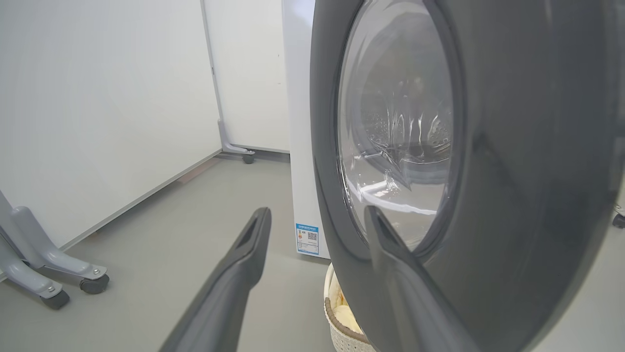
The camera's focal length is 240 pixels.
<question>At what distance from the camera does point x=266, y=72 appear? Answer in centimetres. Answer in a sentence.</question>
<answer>The z-distance from the camera to point x=266, y=72 is 115.6 cm.</answer>
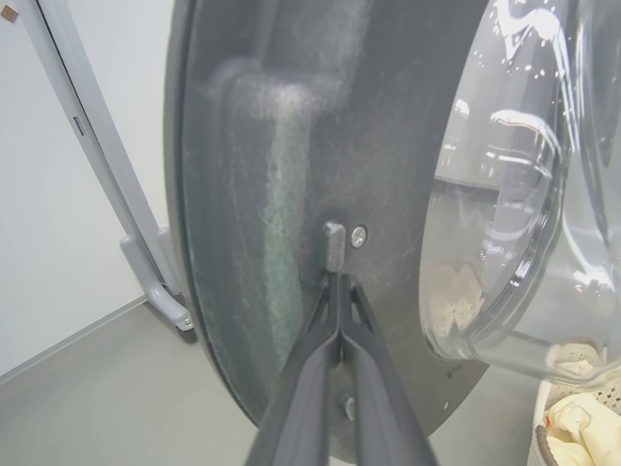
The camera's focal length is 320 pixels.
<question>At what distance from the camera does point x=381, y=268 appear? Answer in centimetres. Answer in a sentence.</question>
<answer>The z-distance from the camera to point x=381, y=268 is 12.1 cm.</answer>
